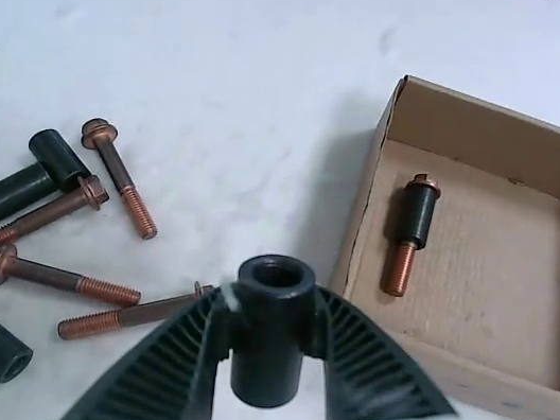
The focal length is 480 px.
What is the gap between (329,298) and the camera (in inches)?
4.78

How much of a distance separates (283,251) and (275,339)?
143mm

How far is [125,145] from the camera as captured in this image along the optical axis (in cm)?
28.1

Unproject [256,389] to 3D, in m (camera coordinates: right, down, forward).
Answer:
(-0.006, 0.048, 0.127)

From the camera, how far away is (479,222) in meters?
0.28

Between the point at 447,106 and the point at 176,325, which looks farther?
the point at 447,106

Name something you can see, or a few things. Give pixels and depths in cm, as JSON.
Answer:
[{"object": "black sleeve", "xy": [267, 361], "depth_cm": 12.2}]

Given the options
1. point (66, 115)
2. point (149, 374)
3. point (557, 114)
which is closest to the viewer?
point (149, 374)

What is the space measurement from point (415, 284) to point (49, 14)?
28.8 centimetres

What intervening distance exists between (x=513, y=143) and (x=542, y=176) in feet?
0.11

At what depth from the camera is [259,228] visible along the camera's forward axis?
10.48 inches

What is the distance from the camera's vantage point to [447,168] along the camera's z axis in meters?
0.29

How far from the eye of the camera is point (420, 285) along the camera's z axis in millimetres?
258

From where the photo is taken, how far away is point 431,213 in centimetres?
26.6

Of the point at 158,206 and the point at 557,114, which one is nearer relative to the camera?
the point at 158,206

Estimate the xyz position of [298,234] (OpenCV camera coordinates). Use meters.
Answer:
(0.010, 0.014, 0.267)

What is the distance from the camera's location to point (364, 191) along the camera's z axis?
9.78 inches

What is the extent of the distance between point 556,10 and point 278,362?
390 mm
